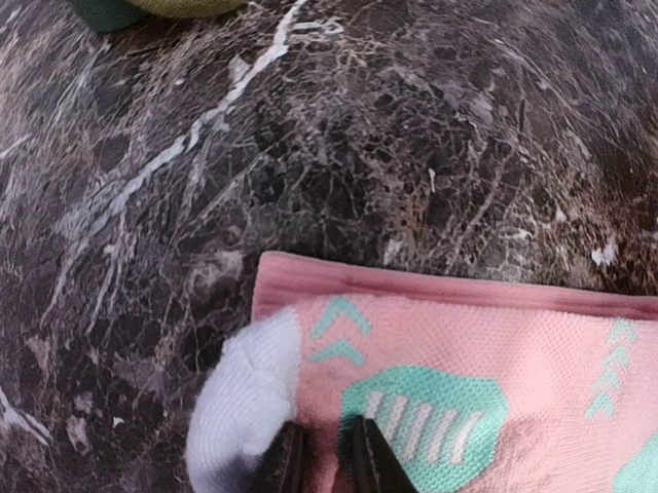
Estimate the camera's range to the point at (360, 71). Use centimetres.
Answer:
12.3
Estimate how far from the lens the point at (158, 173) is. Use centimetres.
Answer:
11.7
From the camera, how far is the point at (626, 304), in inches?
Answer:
4.1
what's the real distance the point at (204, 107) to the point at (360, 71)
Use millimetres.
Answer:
61
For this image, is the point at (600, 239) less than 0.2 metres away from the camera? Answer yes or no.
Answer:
yes
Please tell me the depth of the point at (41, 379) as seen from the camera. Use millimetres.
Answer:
104
